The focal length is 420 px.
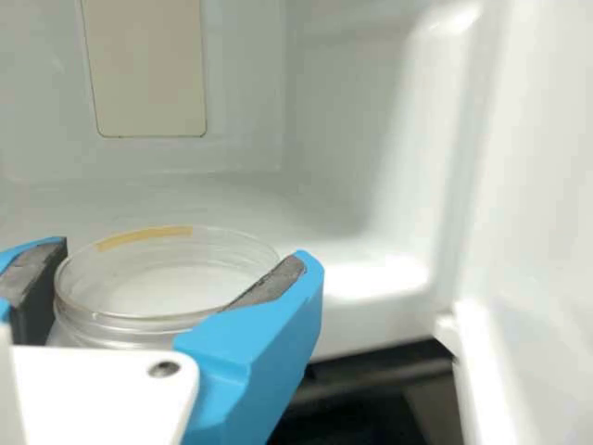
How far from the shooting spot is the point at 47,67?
37.2 centimetres

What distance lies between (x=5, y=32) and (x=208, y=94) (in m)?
0.18

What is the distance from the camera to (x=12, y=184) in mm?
391

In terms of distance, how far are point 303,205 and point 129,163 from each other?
0.623 feet

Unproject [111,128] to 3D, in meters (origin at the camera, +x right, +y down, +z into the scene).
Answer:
(-0.176, -0.089, 0.400)

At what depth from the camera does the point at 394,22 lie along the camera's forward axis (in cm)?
24.0

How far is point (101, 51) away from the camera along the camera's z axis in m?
0.38

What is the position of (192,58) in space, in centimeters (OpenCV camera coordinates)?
(-9.7, -15.2, 39.1)

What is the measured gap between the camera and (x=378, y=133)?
26.7cm

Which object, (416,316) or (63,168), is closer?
(416,316)

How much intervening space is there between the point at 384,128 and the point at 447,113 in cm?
6.1

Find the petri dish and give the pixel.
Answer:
(138,322)

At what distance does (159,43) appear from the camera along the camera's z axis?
383 mm

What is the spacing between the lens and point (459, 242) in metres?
0.21

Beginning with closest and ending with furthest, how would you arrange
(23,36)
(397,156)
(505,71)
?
1. (505,71)
2. (397,156)
3. (23,36)

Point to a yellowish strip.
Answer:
(146, 234)

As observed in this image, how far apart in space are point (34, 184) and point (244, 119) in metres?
0.21

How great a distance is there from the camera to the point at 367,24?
0.885ft

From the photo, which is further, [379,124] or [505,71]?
[379,124]
